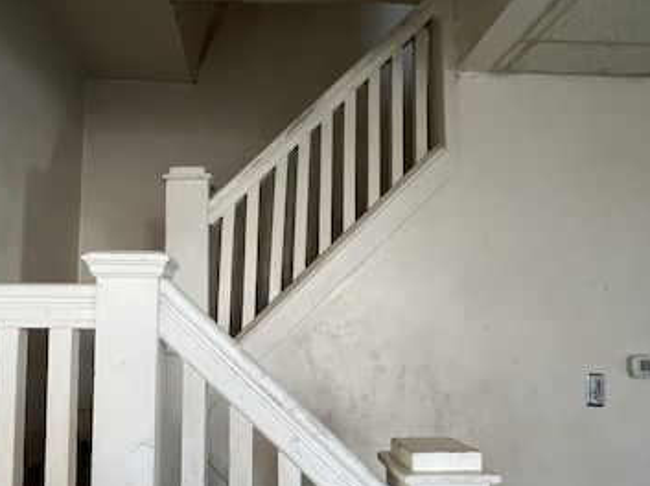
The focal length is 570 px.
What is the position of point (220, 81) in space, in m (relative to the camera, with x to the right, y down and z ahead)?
(-0.68, -1.01, 3.64)

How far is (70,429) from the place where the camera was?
113 centimetres

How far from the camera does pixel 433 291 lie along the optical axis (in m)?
2.31

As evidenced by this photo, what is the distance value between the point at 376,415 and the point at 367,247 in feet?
2.17

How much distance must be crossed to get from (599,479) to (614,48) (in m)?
1.65

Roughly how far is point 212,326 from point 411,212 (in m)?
1.32

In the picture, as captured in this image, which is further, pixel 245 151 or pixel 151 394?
pixel 245 151

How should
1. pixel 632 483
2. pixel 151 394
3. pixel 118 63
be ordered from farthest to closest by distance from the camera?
pixel 118 63, pixel 632 483, pixel 151 394

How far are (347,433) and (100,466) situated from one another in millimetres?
1245

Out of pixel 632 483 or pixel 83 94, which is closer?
pixel 632 483

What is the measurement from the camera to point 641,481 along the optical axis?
2288 millimetres

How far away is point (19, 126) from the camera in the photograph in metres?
2.51

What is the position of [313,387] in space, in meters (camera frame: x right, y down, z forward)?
(-0.05, 0.57, 2.18)

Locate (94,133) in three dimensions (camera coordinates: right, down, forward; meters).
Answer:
(-1.44, -0.67, 3.46)

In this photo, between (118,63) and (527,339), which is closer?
(527,339)

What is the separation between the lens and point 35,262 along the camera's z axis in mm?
2685

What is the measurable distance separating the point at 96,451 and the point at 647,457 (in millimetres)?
2158

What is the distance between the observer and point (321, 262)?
2.25 metres

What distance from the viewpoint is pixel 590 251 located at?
7.96 ft

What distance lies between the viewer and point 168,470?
6.69 ft

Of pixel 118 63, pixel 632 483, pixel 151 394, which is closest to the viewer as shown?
pixel 151 394

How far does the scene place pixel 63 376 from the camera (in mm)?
1141

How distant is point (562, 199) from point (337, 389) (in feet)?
3.95
